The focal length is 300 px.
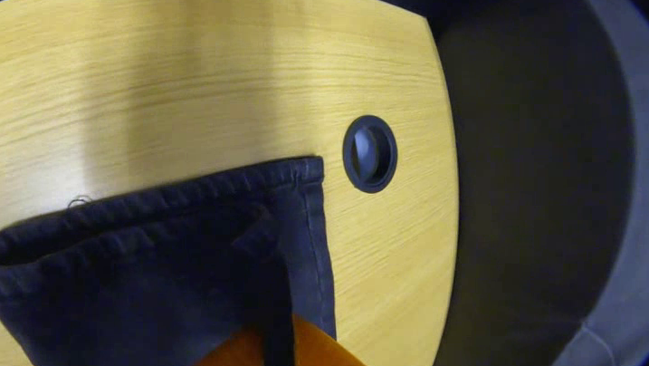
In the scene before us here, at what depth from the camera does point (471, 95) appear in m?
0.27

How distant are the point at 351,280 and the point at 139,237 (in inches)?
6.54

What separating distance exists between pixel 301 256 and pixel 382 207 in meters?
0.09

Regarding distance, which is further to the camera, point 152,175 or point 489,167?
point 489,167

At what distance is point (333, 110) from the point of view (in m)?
0.20

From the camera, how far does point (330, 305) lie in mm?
202

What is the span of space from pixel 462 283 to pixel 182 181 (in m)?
0.35

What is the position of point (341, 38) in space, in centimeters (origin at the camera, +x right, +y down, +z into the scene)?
(1.7, -12.8, 20.1)

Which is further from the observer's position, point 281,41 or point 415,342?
point 415,342

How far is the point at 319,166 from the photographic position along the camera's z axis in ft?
0.61

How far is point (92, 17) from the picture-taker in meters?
0.09

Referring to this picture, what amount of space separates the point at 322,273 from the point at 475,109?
0.24m

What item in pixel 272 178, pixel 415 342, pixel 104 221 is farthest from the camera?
pixel 415 342

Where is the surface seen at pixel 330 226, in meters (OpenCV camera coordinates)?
(0.005, 0.035, 0.204)

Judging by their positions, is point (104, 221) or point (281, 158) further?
point (281, 158)

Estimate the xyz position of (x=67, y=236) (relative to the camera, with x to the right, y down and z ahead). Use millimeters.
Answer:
(-122, 27, 95)

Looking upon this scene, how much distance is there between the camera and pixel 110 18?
0.329 ft

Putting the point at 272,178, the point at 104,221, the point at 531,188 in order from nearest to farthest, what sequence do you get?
the point at 104,221 < the point at 272,178 < the point at 531,188

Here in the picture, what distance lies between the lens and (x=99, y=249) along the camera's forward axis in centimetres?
10.3

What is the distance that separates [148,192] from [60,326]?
0.325 ft

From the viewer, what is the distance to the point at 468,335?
312 millimetres

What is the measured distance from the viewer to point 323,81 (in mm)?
192

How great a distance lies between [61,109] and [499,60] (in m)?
0.34
